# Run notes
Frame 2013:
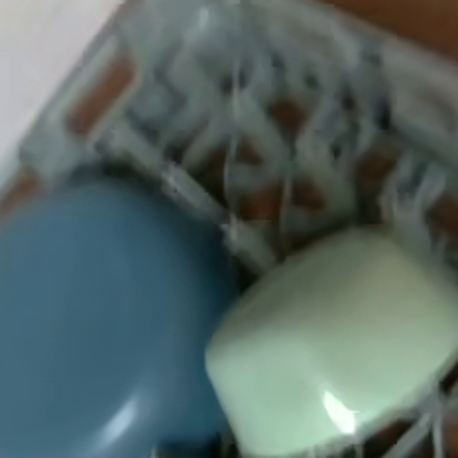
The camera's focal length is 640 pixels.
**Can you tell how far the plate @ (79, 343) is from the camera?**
roughly 0.327 m

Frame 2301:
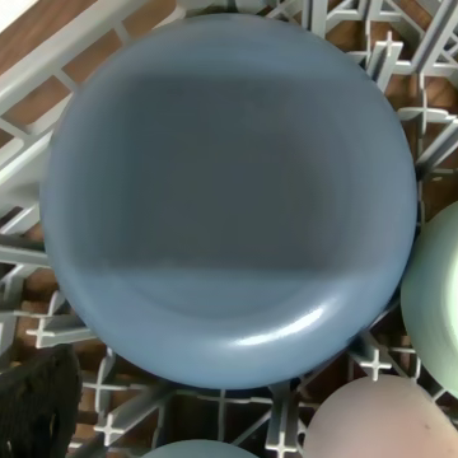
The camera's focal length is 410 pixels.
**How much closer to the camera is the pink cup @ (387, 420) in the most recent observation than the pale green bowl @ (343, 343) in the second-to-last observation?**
0.076 m

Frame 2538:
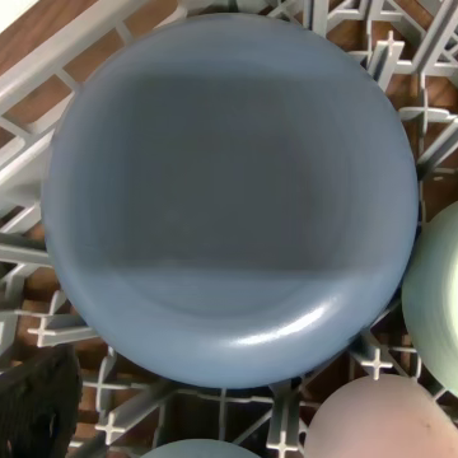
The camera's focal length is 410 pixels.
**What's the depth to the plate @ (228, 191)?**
roughly 0.180 m

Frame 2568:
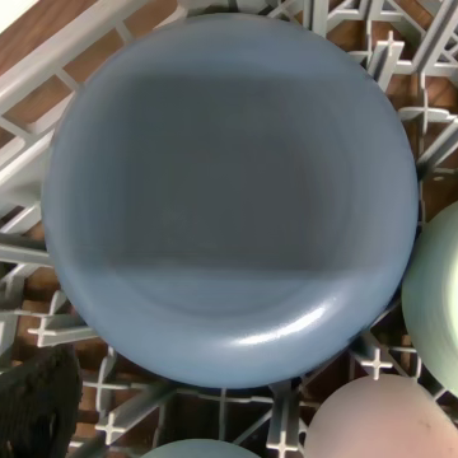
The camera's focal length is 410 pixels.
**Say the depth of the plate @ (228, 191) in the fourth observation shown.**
roughly 0.180 m

